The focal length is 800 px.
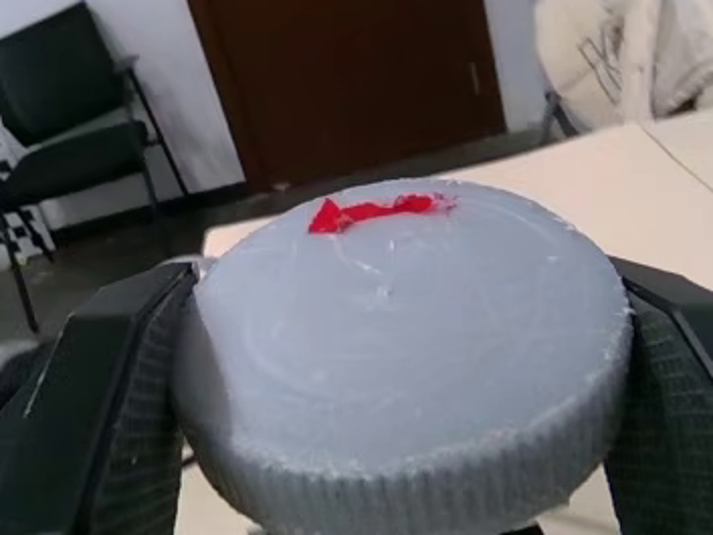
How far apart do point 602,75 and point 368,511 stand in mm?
1465

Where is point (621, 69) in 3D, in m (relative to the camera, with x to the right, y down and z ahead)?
(0.436, -0.328, 1.316)

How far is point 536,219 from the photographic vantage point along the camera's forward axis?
0.096m

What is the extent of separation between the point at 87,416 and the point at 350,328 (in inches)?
1.15

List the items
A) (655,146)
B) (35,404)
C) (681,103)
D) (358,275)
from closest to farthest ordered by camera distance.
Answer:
(35,404), (358,275), (655,146), (681,103)

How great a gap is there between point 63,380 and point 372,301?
0.109ft

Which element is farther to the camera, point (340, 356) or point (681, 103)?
point (681, 103)

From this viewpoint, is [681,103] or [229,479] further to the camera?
[681,103]

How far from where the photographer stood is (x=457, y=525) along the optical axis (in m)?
0.074

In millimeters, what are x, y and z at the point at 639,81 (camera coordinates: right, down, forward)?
(448, -296, 1266)

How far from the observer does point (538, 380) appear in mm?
76

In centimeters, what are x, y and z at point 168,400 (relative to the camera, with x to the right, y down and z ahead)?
(-2.0, 1.4, 8.5)

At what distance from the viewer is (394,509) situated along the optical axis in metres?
0.073

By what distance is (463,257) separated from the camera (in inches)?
3.59

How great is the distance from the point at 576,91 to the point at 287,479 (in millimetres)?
1505

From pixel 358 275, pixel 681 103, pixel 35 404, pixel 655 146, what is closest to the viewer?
pixel 35 404

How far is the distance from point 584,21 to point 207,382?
1.509m

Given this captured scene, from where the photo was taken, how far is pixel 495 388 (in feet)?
0.250

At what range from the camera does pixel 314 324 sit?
3.39 inches

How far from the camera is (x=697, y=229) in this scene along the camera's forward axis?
54.1 cm

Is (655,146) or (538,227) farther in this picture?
(655,146)

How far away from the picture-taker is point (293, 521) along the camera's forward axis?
3.02 inches
